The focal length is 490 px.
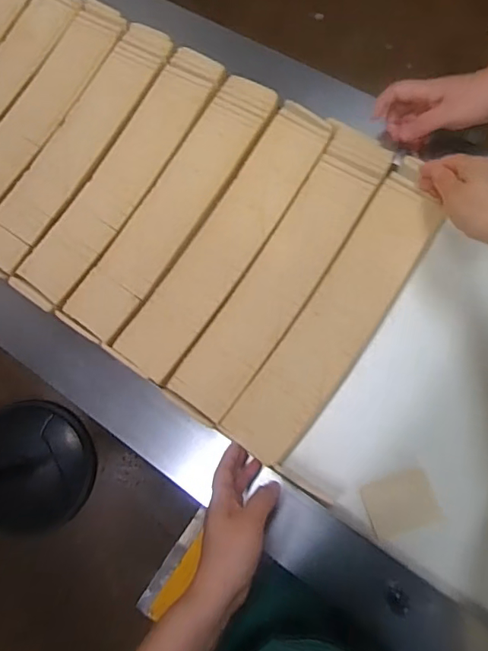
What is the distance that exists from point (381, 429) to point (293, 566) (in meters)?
0.182

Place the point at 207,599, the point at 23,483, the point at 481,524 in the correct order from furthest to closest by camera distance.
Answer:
the point at 23,483
the point at 481,524
the point at 207,599

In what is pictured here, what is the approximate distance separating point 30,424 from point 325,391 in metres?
1.208

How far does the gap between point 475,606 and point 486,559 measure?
1.93 inches

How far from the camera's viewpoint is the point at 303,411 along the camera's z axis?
53.2 centimetres

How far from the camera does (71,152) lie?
2.133 ft

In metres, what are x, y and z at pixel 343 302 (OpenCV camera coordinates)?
(0.111, -0.026, 0.553)

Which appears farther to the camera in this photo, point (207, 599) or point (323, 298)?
point (323, 298)

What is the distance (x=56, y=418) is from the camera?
1502 mm

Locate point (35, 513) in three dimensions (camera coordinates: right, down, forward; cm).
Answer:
(-61.2, 55.2, 144.5)

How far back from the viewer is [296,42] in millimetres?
1923

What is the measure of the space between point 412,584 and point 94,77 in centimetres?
74.4

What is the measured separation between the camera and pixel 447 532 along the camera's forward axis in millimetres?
540

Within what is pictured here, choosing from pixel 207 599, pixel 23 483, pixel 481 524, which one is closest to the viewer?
pixel 207 599

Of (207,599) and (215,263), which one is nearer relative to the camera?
(207,599)

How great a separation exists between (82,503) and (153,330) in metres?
1.123

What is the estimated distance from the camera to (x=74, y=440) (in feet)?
4.939

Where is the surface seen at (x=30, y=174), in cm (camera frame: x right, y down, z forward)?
(-28.6, -20.2, 65.9)

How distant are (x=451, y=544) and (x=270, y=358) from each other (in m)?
0.282

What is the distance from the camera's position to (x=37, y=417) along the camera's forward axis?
1480 millimetres

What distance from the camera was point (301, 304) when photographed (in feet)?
1.844

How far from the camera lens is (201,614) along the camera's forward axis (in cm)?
41.0
